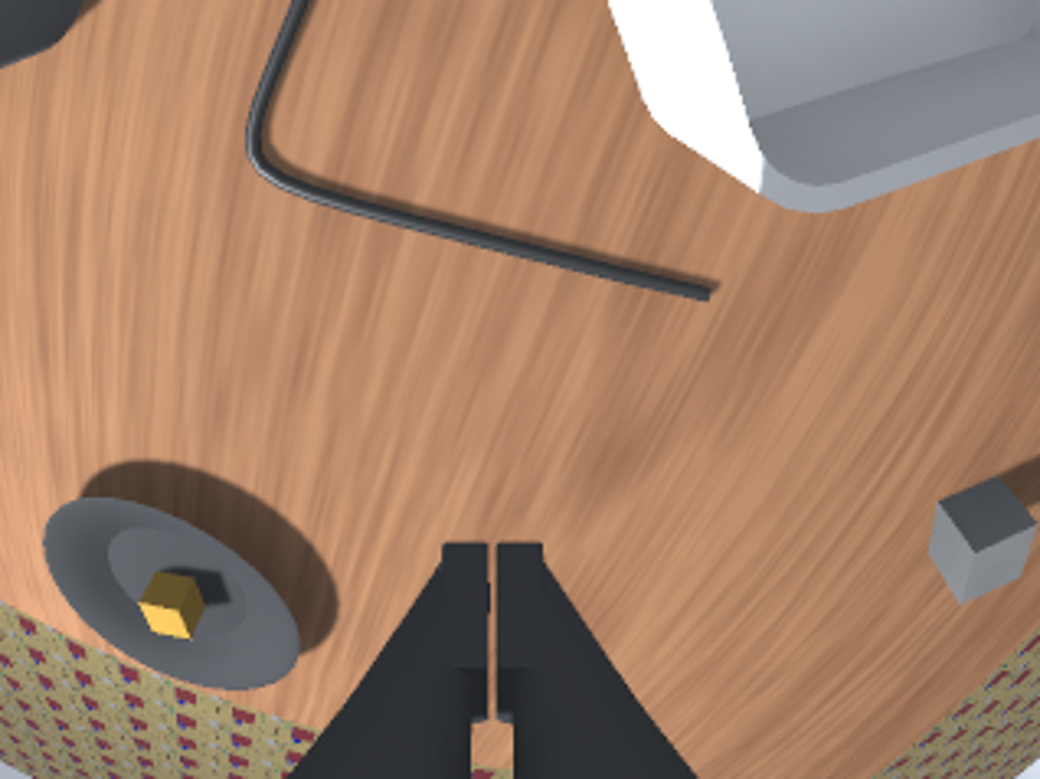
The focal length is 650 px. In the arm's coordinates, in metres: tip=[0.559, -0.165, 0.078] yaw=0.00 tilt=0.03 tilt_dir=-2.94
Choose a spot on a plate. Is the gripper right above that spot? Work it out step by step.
Plate: pixel (132, 554)
Going straight down, the gripper lands at: (501, 294)
Error right in the picture ≈ -0.181 m
Error up in the picture ≈ -0.138 m
Picture right, in the arm's axes = (cos(yaw), sin(yaw)) = (cos(0.00), sin(0.00)) = (1.000, 0.000)
Picture up, in the arm's axes = (-sin(yaw), cos(yaw)) = (0.000, 1.000)
Move = error right × picture right + error up × picture up = -0.181 × (1.000, 0.000) + (-0.138) × (0.000, 1.000) = (-0.181, -0.138) m
New position = tip + move = (0.559, -0.165) + (-0.181, -0.138) = (0.378, -0.303) m
Distance to move = √((-0.181)² + (-0.138)²) = 0.228 m
Lined up (within 0.02 m)? 0.228 ≥ 0.02, so no
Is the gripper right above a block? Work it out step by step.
Block: pixel (979, 538)
Going straight down, the gripper lands at: (501, 294)
Error right in the picture ≈ 0.217 m
Error up in the picture ≈ -0.100 m
Picture right, in the arm's axes = (cos(yaw), sin(yaw)) = (cos(0.00), sin(0.00)) = (1.000, 0.000)
Picture up, in the arm's axes = (-sin(yaw), cos(yaw)) = (0.000, 1.000)
Move = error right × picture right + error up × picture up = 0.217 × (1.000, 0.000) + (-0.100) × (0.000, 1.000) = (0.217, -0.100) m
New position = tip + move = (0.559, -0.165) + (0.217, -0.100) = (0.776, -0.265) m
Distance to move = √(0.217² + (-0.100)²) = 0.239 m
Lined up (within 0.02 m)? 0.239 ≥ 0.02, so no
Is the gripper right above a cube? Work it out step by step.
Cube: pixel (171, 603)
Going straight down, the gripper lands at: (501, 294)
Error right in the picture ≈ -0.152 m
Error up in the picture ≈ -0.148 m
Picture right, in the arm's axes = (cos(yaw), sin(yaw)) = (cos(0.00), sin(0.00)) = (1.000, 0.000)
Picture up, in the arm's axes = (-sin(yaw), cos(yaw)) = (0.000, 1.000)
Move = error right × picture right + error up × picture up = -0.152 × (1.000, 0.000) + (-0.148) × (0.000, 1.000) = (-0.152, -0.148) m
New position = tip + move = (0.559, -0.165) + (-0.152, -0.148) = (0.407, -0.313) m
Distance to move = √((-0.152)² + (-0.148)²) = 0.212 m
Lined up (within 0.02 m)? 0.212 ≥ 0.02, so no
